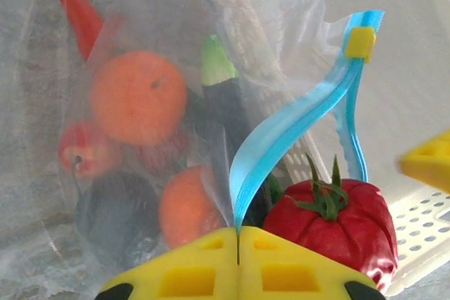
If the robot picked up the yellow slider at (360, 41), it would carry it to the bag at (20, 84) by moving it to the left in the frame.
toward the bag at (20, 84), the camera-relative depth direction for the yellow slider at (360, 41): farther
